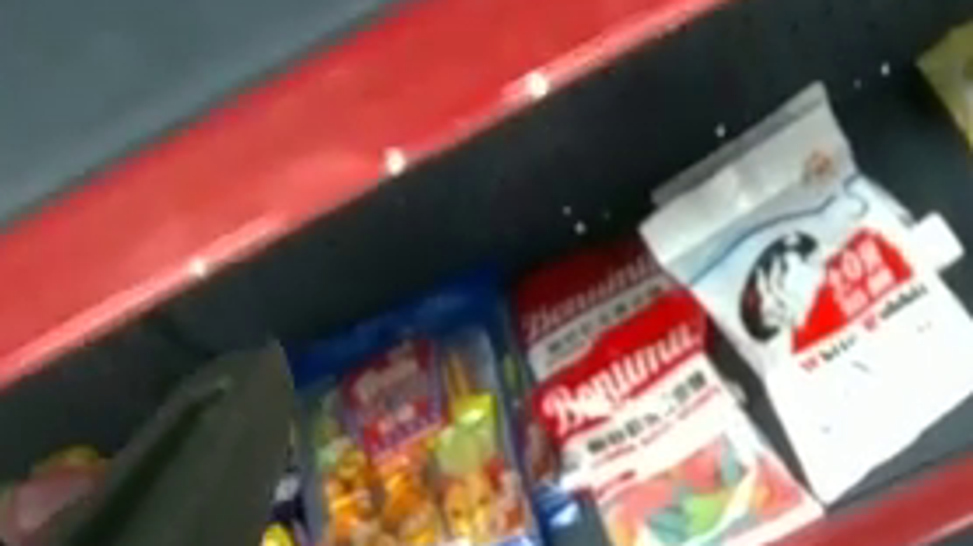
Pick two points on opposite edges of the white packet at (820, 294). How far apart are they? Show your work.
True span ≈ 14.3 cm
Opposite edges: (739, 350), (936, 217)
Span in pixels = √((936 − 739)² + (350 − 217)²) = 238 px
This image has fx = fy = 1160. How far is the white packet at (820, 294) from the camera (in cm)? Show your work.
Depth = focal length × true span / span in pixels = 1160 × 14.3 / 238 = 69.7 cm
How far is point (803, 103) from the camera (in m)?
0.780
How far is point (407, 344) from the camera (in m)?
0.800
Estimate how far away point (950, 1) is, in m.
0.769
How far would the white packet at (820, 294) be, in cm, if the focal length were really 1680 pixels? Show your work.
Depth = focal length × true span / span in pixels = 1680 × 14.3 / 238 = 100.9 cm
